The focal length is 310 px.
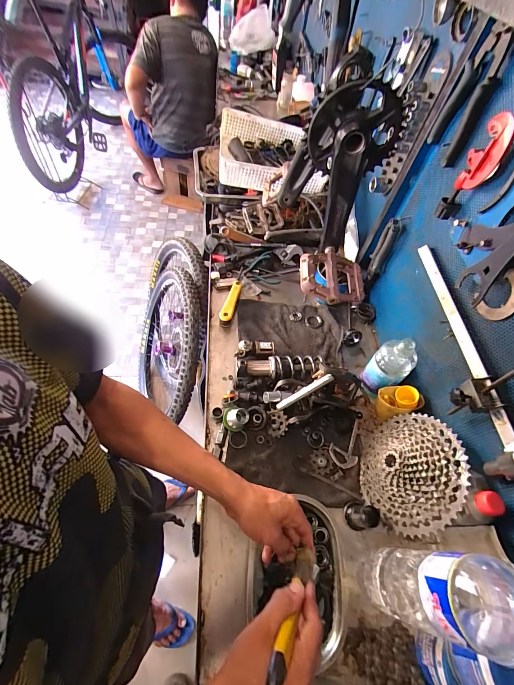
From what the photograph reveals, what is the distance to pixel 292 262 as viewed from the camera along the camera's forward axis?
0.886m

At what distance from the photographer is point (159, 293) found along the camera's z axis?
1.416 meters

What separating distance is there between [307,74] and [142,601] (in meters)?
1.715

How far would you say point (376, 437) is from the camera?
0.601 meters

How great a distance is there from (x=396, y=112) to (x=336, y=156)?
0.269 ft

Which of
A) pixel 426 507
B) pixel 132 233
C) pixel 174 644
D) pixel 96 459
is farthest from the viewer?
pixel 132 233

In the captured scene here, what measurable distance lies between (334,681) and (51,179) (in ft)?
8.932

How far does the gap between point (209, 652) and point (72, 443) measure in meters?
0.414

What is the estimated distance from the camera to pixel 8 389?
217 millimetres

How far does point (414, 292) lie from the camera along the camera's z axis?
63.6cm

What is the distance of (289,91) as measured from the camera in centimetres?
141.4

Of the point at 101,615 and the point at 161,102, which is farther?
the point at 161,102

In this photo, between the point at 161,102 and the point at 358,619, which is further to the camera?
the point at 161,102

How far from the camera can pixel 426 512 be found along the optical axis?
463 millimetres

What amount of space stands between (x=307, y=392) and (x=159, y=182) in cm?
227.0

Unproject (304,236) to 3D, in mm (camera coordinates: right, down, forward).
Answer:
(136, -301, 874)

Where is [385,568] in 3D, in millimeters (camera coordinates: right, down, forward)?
(204, 360, 488)

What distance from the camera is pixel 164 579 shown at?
3.802ft

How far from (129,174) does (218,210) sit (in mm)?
1958

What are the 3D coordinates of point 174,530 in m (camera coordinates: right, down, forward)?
(-0.337, 0.770, 1.251)

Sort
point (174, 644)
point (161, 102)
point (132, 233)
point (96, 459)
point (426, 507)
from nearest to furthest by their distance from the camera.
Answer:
point (96, 459) < point (426, 507) < point (174, 644) < point (161, 102) < point (132, 233)

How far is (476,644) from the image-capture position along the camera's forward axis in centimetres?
29.9

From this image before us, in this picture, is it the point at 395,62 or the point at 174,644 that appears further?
the point at 174,644
